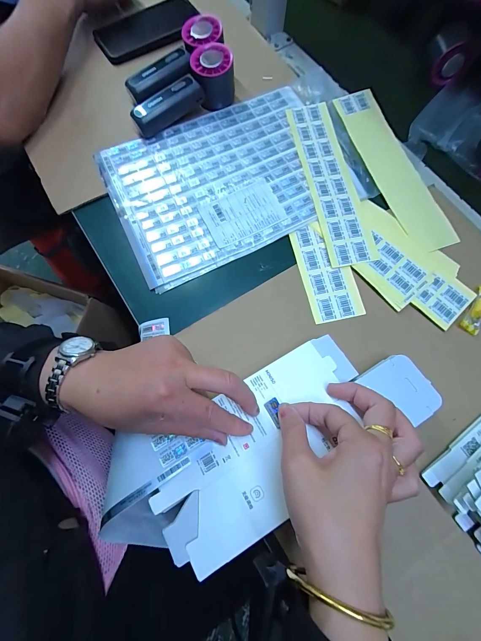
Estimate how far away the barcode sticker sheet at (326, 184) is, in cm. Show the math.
Edge pixels: (308, 105), (355, 264)
True size ≈ 22.4 cm
Size in the image = sqrt((355 - 308)^2 + (264 - 105)^2) = 166 px
Focal length ≈ 290 px
Distance = focal length * true size / size in the image = 290 * 22.4 / 166 = 39.1 cm
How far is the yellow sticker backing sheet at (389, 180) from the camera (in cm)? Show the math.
Edge pixels: (347, 95), (440, 249)
True size ≈ 24.4 cm
Size in the image = sqrt((440 - 347)^2 + (249 - 95)^2) = 180 px
Distance = focal length * true size / size in the image = 290 * 24.4 / 180 = 39.3 cm
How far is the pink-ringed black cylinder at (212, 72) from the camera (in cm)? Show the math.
Edge pixels: (207, 44), (223, 108)
True size ≈ 9.4 cm
Size in the image = sqrt((223 - 207)^2 + (108 - 44)^2) = 66 px
Distance = focal length * true size / size in the image = 290 * 9.4 / 66 = 41.3 cm
